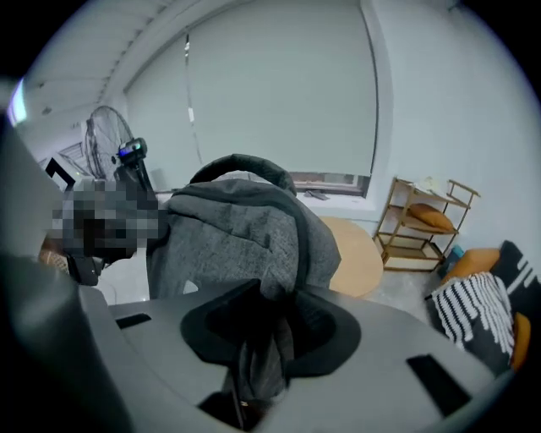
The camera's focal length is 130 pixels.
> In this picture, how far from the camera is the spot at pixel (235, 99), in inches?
Around 39.9 inches.
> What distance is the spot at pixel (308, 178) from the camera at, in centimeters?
Around 146.3 centimeters.
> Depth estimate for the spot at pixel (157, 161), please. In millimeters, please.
Around 1687 millimeters.
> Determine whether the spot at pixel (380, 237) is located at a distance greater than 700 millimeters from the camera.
Yes.
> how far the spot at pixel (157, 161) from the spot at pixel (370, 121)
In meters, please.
Around 2.977 meters.
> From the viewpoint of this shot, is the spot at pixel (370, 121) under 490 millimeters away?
No.
